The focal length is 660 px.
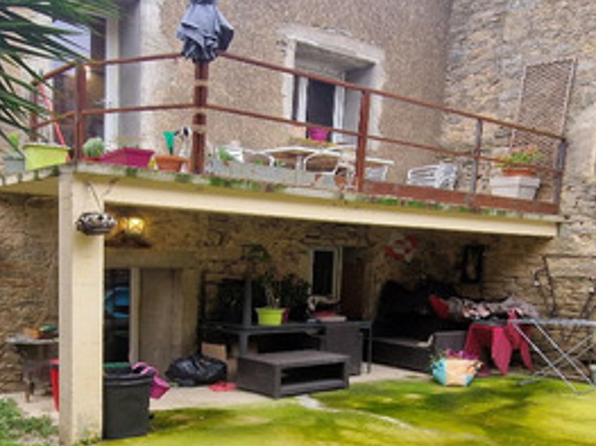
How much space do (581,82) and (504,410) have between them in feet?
17.7

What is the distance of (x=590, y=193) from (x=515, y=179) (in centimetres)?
116

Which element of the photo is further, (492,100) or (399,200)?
(492,100)

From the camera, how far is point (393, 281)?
11057mm

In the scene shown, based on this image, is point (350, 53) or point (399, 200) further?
point (350, 53)

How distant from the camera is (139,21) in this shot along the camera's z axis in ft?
28.6

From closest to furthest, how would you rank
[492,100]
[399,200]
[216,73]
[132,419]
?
[132,419]
[399,200]
[216,73]
[492,100]

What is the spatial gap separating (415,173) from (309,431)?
18.4 ft

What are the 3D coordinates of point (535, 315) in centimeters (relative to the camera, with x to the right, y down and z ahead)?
(363, 145, 984)

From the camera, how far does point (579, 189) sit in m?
9.99

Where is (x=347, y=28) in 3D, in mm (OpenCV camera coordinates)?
(774, -2837, 10403)

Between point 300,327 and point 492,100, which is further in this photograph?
point 492,100

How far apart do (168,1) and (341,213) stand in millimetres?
3724

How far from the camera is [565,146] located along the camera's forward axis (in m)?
10.2

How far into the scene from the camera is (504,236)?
10776mm

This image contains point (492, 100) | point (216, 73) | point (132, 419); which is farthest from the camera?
point (492, 100)

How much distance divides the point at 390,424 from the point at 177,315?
3368 millimetres

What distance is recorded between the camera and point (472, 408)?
290 inches

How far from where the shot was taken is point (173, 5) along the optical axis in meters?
8.90

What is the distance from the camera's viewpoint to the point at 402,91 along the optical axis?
36.8 feet

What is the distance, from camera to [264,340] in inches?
342

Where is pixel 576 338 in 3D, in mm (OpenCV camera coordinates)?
(4238, 1786, 9761)

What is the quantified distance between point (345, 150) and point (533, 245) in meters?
3.85
